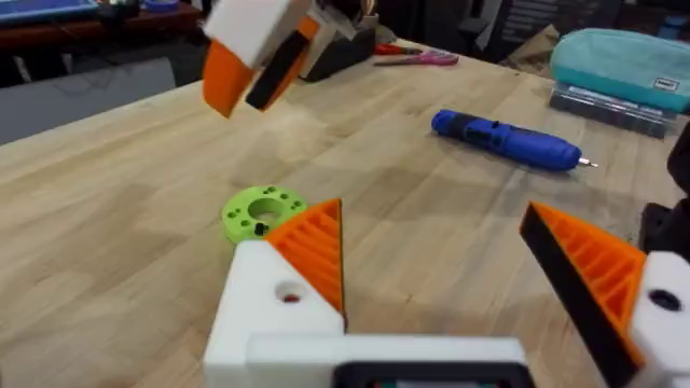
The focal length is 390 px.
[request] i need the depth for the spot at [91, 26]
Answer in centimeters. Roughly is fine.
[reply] The spot at [91, 26] sits about 122cm away.
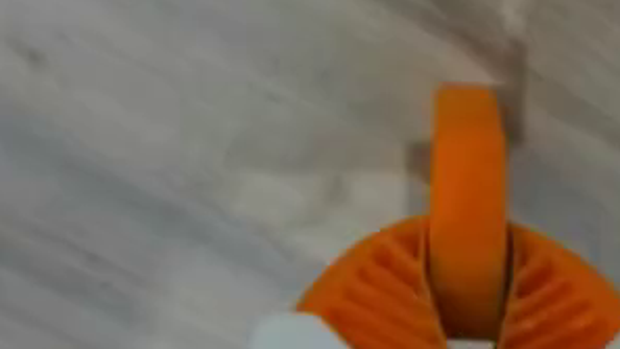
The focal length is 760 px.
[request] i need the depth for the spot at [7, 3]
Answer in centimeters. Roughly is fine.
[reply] The spot at [7, 3] sits about 27cm away.
